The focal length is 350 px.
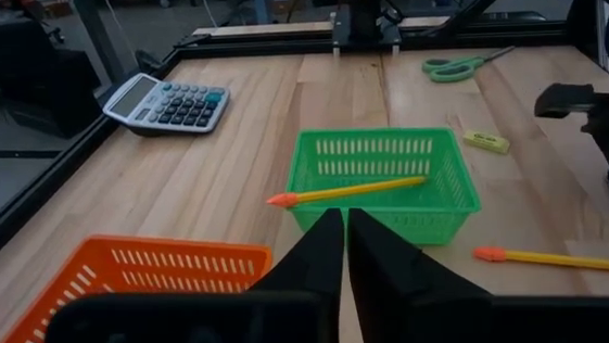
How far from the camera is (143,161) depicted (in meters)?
0.446

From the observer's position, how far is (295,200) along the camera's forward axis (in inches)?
11.16

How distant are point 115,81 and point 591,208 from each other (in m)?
2.955

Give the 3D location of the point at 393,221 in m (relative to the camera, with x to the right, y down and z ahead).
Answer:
(0.071, 0.040, 0.280)

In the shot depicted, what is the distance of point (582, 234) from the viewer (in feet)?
0.971

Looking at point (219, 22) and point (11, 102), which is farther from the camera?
point (219, 22)

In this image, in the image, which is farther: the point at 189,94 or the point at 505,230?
the point at 189,94

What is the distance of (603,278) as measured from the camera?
10.40 inches

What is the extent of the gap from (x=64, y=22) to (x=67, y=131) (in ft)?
7.066

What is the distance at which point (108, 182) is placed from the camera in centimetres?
42.0

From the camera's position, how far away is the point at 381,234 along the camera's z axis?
0.084 metres

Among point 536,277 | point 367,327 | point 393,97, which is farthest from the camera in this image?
point 393,97

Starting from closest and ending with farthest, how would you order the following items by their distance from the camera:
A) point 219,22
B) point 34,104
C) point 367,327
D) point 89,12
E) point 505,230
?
point 367,327, point 505,230, point 34,104, point 89,12, point 219,22

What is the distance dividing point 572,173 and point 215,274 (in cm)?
36.7

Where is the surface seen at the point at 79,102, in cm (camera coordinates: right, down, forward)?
(-133.5, -41.1, 211.7)

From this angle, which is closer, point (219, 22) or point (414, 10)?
point (414, 10)

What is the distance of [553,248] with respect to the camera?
29.0 cm

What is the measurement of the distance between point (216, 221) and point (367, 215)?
278 millimetres

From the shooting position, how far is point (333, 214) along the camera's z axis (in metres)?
0.099

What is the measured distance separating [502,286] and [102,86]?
8.669 feet

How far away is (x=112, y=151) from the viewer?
0.471 m

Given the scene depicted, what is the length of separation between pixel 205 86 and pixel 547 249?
0.528 meters

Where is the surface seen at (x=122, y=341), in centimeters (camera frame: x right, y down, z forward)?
(-1.8, 1.7, 3.6)
